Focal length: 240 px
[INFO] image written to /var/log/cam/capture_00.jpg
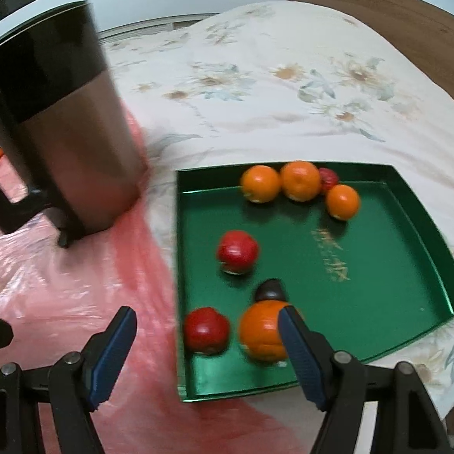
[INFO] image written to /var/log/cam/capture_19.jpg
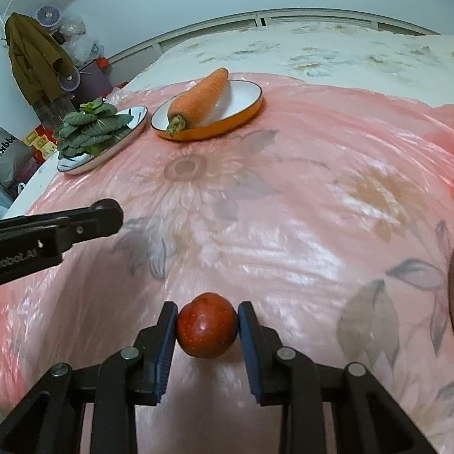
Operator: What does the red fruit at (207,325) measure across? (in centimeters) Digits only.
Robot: 2.8
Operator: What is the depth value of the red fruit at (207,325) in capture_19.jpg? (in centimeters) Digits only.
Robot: 10.0
